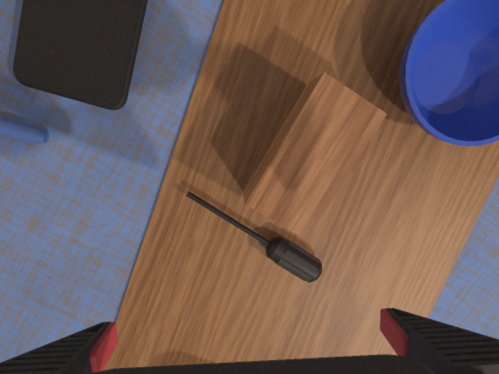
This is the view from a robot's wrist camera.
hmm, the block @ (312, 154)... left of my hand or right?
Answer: For the block @ (312, 154), it's right.
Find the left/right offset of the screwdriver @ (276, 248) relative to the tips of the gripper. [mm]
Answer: Just about 20 millimetres to the right.
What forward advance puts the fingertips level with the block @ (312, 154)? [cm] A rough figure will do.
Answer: Approximately 7 centimetres.
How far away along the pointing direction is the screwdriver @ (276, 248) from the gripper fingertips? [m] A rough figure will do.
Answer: Still 0.10 metres.
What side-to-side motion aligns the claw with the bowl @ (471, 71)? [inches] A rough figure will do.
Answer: Just about 6 inches to the right.
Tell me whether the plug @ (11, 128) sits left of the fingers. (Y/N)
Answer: Y
